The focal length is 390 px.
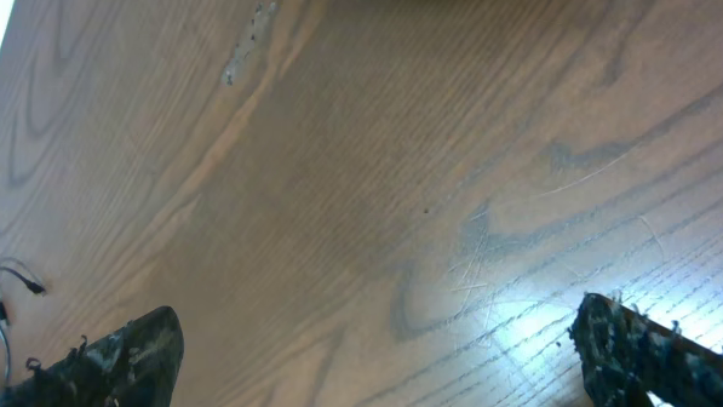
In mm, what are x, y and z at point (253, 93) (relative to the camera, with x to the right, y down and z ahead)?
(-91, -93, 331)

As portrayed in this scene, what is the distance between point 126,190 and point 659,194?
0.471 meters

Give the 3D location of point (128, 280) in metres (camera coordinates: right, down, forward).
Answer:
(-0.264, 0.087, 0.449)

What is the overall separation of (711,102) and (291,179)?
0.277 m

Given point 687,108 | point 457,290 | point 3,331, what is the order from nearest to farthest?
point 687,108 < point 457,290 < point 3,331

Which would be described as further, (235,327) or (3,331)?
(3,331)

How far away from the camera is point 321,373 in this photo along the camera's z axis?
35.0 cm

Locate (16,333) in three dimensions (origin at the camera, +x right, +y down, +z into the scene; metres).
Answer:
(-0.512, 0.193, 0.589)

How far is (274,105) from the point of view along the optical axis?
1.064 feet

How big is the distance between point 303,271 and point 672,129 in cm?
27.5

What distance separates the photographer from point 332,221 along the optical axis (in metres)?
0.318

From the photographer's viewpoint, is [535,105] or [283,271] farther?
[283,271]

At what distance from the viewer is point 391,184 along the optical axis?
11.44 inches

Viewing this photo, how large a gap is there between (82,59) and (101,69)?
32 millimetres

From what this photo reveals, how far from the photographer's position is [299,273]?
0.341 meters

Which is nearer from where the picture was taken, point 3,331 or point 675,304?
point 675,304

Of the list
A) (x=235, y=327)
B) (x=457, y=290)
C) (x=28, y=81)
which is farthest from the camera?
(x=28, y=81)

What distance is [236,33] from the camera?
1.080ft

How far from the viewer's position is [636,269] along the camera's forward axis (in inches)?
9.08

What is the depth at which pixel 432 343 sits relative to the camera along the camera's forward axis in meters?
0.297

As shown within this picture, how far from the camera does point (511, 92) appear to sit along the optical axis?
0.802ft

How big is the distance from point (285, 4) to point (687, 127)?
0.280 m

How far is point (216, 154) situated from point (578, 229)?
299mm
